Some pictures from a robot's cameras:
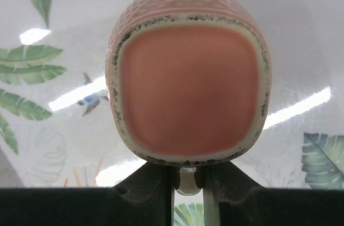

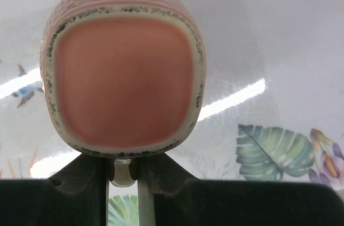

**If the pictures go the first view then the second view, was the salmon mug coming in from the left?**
no

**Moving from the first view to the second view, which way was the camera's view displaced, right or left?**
right

